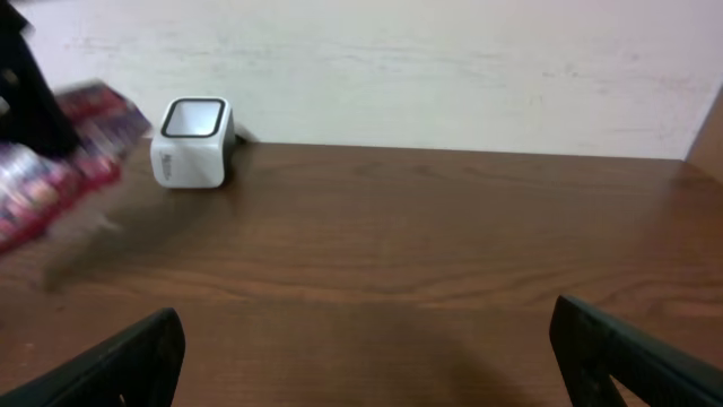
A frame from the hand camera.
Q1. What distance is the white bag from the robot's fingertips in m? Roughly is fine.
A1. There isn't a white bag in this view.

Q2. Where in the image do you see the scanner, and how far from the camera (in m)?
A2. (x=194, y=143), 0.45 m

